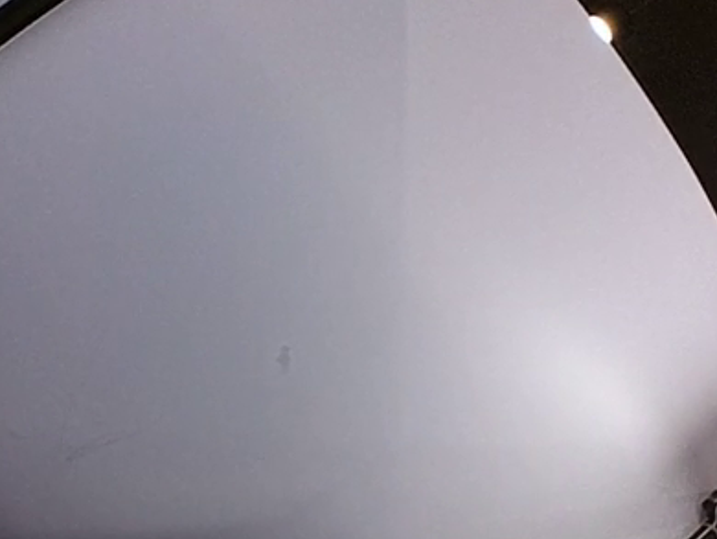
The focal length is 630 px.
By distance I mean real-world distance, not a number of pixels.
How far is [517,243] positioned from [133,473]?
0.49m

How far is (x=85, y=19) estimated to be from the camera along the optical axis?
2.128ft

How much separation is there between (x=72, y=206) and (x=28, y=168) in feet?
0.24

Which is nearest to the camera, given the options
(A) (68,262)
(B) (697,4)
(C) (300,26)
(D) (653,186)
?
(A) (68,262)

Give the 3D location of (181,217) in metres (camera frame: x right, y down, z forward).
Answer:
(-0.185, -0.056, 0.644)

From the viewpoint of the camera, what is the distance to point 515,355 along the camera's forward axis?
68.3cm

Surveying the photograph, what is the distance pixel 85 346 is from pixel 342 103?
38.0 cm

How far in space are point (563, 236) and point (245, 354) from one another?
37.9 centimetres

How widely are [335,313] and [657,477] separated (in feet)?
1.48

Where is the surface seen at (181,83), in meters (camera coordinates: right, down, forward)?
(-0.191, -0.207, 0.657)

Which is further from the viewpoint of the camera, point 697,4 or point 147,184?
point 697,4

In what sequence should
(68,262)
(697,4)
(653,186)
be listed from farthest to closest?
(697,4)
(653,186)
(68,262)

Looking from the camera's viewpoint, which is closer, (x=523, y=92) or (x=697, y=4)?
(x=523, y=92)

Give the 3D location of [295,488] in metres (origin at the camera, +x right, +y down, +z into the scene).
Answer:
(-0.066, 0.231, 0.638)

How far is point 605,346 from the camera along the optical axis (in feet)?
2.29

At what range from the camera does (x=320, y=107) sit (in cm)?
67.5

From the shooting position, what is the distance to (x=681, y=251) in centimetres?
72.3

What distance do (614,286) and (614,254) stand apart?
0.04 m

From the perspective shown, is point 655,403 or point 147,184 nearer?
point 147,184

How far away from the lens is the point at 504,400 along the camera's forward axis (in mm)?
678

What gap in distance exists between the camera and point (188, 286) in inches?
25.17

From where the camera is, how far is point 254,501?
630 mm

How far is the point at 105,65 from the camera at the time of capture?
64.7cm
